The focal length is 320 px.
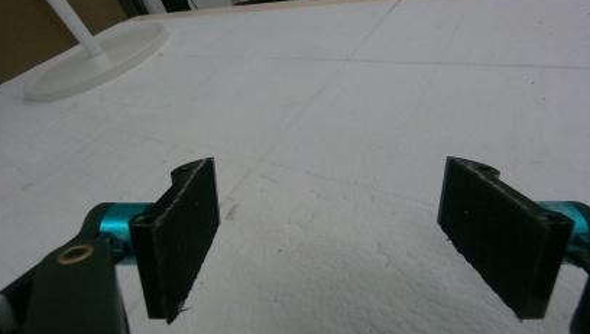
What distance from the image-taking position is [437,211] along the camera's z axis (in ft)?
0.441

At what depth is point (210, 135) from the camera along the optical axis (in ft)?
0.755

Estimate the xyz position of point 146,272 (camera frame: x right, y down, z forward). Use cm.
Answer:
(-3.2, 2.2, 6.7)

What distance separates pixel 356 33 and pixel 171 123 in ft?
0.603

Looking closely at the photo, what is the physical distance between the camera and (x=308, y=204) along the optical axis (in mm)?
157

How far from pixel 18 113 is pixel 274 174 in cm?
40.7

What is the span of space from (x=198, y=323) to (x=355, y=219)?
3.11 inches

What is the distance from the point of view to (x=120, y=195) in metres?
0.206

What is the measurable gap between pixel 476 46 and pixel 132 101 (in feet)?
1.022

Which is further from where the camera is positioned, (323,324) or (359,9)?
(359,9)

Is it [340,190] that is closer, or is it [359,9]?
[340,190]

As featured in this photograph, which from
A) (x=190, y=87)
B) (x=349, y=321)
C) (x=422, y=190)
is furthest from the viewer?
(x=190, y=87)

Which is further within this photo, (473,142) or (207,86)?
(207,86)

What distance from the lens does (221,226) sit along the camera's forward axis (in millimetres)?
162

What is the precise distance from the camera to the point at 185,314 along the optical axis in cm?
13.2

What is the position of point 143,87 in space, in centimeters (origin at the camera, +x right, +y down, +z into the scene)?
(-16.4, -8.7, 34.0)

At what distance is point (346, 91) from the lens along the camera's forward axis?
8.80 inches

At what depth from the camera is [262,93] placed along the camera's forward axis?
255 mm

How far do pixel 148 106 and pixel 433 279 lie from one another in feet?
0.933

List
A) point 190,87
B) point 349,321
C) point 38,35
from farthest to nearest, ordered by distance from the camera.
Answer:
point 38,35, point 190,87, point 349,321

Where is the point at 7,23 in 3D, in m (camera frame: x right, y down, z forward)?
(-0.600, -0.300, 0.655)

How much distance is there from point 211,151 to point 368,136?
0.105m

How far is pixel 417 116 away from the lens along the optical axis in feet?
0.600
